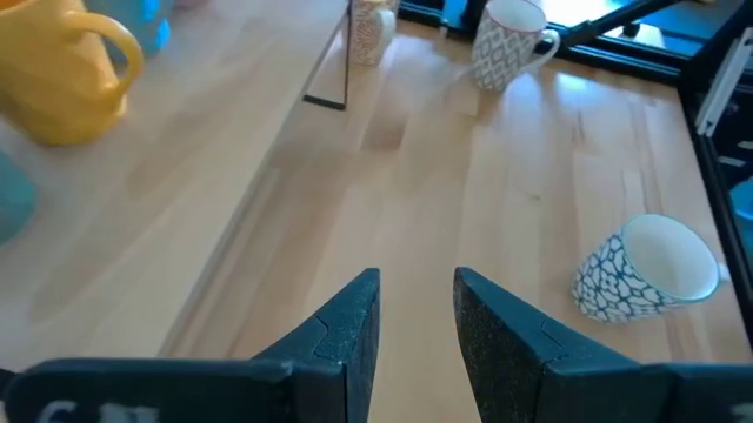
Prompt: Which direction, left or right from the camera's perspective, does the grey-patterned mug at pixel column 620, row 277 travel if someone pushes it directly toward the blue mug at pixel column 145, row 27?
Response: left

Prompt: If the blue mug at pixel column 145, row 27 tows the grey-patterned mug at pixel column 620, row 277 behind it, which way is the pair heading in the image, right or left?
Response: left

